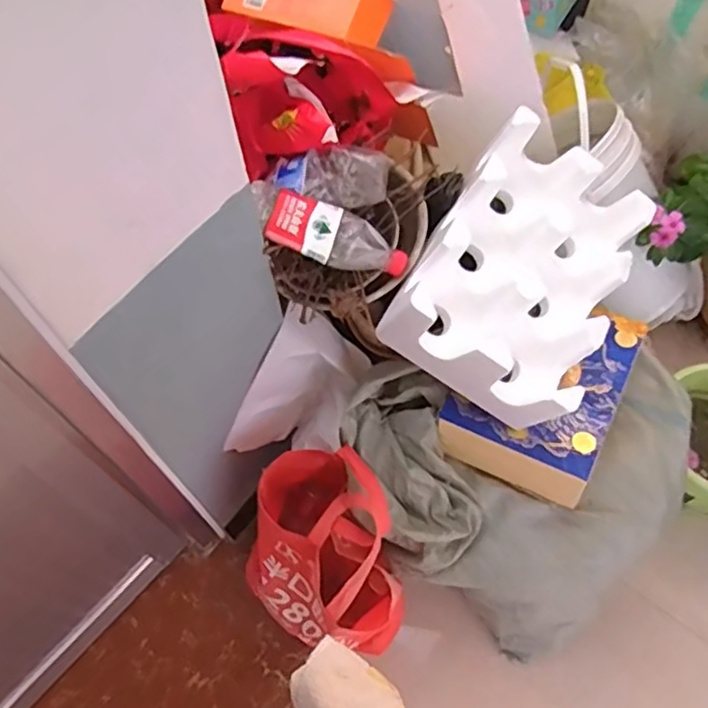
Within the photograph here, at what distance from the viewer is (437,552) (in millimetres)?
924

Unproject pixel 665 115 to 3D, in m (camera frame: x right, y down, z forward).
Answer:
(0.615, -0.471, 1.311)

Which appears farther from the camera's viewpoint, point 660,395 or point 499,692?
point 499,692

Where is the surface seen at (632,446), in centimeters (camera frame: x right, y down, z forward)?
(39.7, 13.2, 94.8)

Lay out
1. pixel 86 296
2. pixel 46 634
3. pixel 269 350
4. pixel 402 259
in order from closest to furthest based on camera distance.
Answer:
pixel 86 296, pixel 402 259, pixel 269 350, pixel 46 634

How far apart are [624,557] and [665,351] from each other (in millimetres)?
610

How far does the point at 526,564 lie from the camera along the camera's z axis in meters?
0.908

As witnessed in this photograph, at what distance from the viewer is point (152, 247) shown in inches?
25.19

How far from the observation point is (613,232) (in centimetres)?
92.7

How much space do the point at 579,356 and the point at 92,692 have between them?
0.976 metres

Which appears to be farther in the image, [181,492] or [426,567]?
[181,492]

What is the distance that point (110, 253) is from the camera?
1.996 ft

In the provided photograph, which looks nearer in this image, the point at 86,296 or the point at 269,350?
the point at 86,296

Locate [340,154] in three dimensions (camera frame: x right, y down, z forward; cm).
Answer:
(-1.8, -26.0, 86.4)

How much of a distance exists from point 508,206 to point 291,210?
336mm

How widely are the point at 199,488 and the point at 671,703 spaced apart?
81.5cm

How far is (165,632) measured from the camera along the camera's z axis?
46.00 inches

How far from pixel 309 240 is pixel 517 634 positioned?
2.361 ft

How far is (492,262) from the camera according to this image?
35.57 inches

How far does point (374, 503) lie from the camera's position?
884 mm

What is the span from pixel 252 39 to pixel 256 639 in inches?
37.40

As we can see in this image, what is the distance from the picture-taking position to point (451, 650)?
113.0 centimetres

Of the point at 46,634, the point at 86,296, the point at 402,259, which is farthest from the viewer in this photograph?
the point at 46,634
